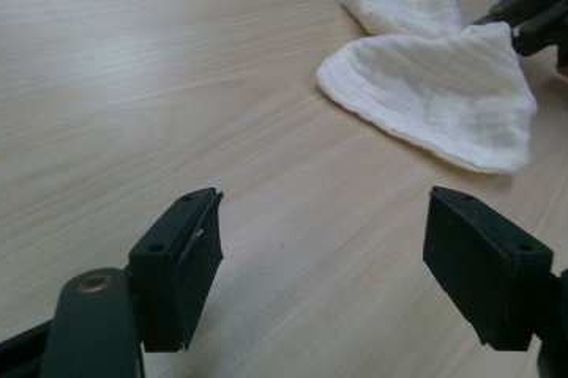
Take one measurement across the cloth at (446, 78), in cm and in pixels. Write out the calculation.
Actual size ≈ 11.6 cm
Opposite edges: (360, 38), (530, 117)
Size in the image = √((530 - 360)² + (117 - 38)²) = 187 px
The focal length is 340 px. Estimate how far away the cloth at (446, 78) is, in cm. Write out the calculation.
Depth = focal length × actual size / size in the image = 340 × 11.6 / 187 = 21.1 cm
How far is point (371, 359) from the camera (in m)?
0.129
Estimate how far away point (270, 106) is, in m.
0.198
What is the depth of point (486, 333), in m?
0.074
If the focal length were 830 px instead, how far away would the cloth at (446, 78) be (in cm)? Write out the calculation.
Depth = focal length × actual size / size in the image = 830 × 11.6 / 187 = 51.5 cm
